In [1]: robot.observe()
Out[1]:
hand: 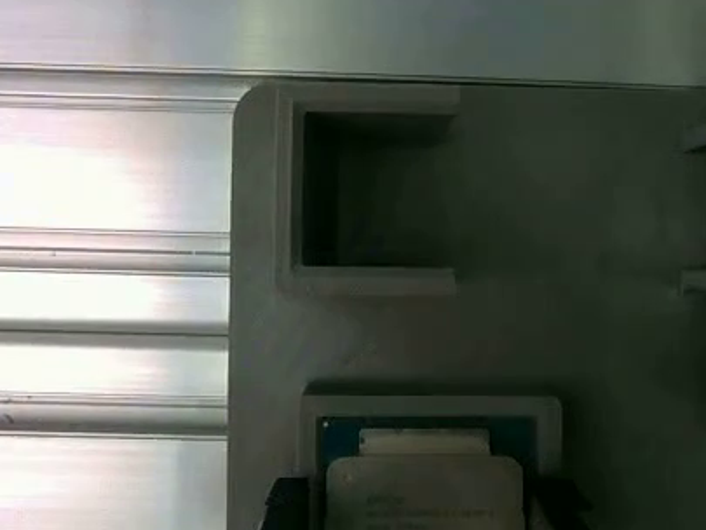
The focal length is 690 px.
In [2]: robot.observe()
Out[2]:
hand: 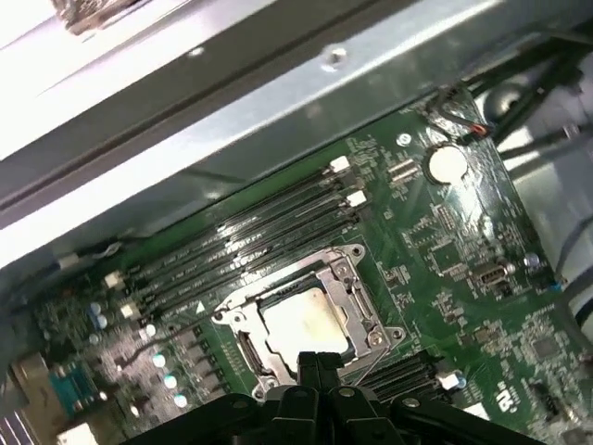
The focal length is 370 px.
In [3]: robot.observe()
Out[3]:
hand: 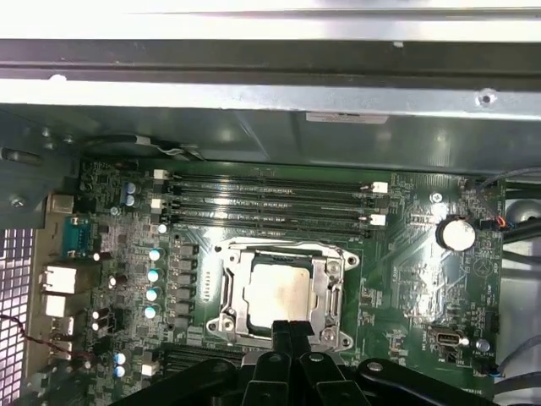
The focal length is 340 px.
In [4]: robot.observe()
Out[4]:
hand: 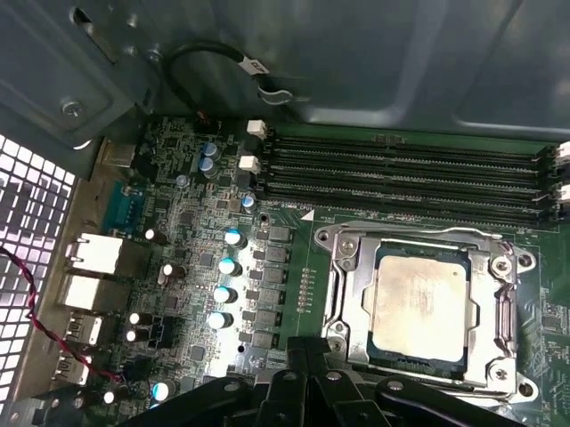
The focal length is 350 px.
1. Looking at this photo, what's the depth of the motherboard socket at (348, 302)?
167 millimeters
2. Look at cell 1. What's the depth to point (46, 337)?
168 millimeters
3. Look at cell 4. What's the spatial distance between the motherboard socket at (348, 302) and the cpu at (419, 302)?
32 millimeters
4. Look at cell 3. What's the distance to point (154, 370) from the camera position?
231 millimeters
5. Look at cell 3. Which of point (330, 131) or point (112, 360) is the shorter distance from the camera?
point (330, 131)
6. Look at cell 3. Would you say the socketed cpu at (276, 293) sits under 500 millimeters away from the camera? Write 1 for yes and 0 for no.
1
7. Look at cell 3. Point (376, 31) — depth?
85 millimeters
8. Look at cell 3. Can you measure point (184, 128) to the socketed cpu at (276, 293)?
124 millimeters
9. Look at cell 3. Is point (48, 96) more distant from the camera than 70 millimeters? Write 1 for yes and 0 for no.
1
